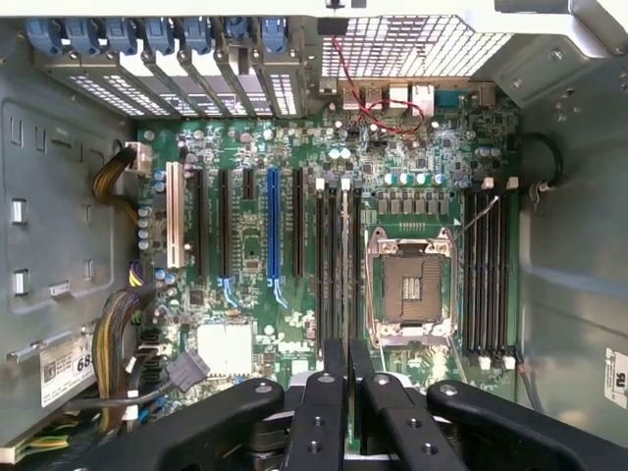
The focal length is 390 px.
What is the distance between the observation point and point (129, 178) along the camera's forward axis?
0.32m

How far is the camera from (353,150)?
12.66 inches

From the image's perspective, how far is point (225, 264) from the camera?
0.32 metres

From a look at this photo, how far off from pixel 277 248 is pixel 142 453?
0.25 meters

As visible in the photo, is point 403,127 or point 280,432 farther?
point 403,127

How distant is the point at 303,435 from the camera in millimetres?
80

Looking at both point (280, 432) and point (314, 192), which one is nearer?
point (280, 432)

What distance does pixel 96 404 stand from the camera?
0.791 feet

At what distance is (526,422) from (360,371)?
4.9 cm

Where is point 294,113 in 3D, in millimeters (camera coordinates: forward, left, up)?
(308, 15, 101)

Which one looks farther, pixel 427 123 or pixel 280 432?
pixel 427 123

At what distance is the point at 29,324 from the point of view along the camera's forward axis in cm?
21.2

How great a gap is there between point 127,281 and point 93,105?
0.447 feet

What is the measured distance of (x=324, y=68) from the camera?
0.27 metres

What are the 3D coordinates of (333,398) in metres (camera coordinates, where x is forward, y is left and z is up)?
(0.098, -0.005, -0.040)

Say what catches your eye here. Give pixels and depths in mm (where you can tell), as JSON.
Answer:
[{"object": "socket", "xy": [412, 289], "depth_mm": 325}, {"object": "thin strip", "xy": [347, 357]}]

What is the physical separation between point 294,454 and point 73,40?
0.757ft

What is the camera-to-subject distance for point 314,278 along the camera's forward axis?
0.33 meters
